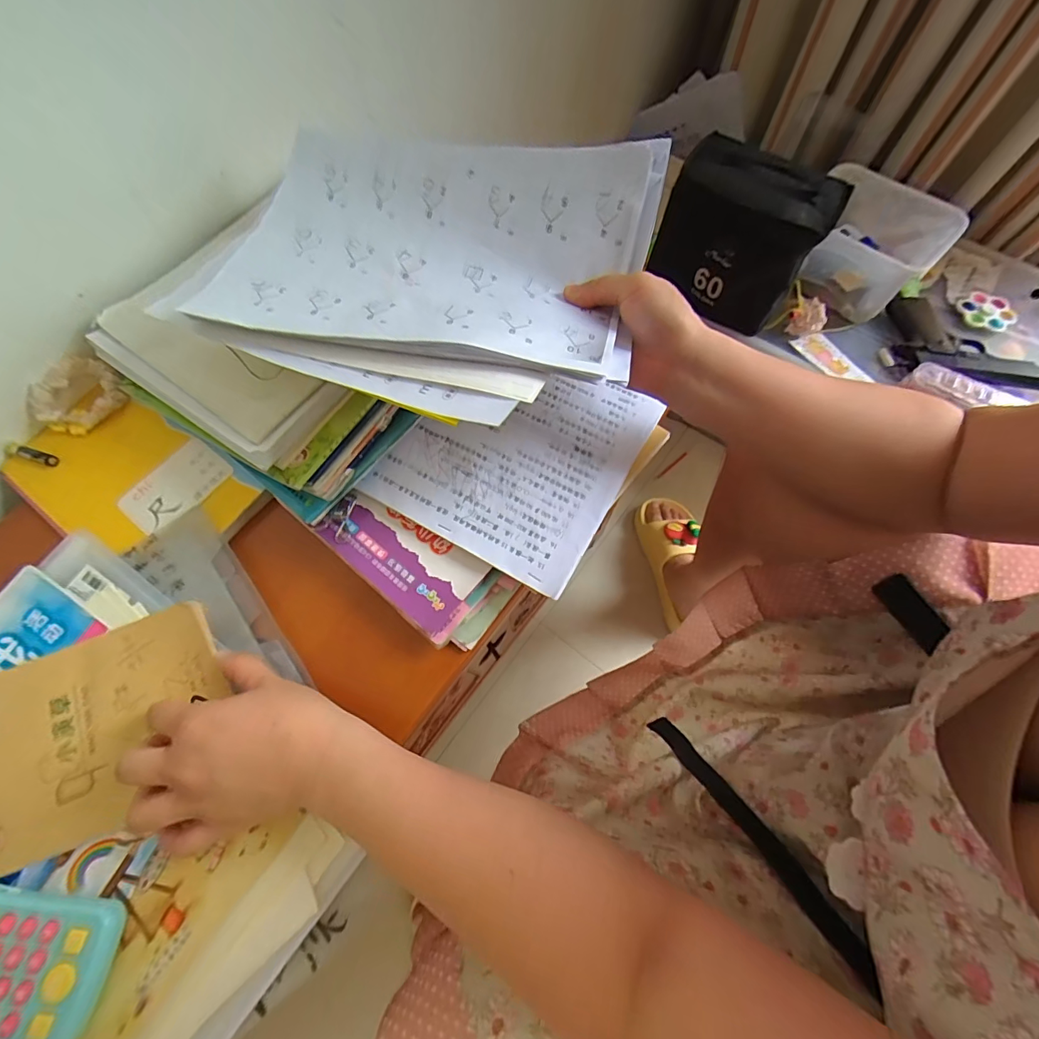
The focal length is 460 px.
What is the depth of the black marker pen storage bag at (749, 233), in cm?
61.0
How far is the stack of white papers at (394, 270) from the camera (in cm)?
33.3
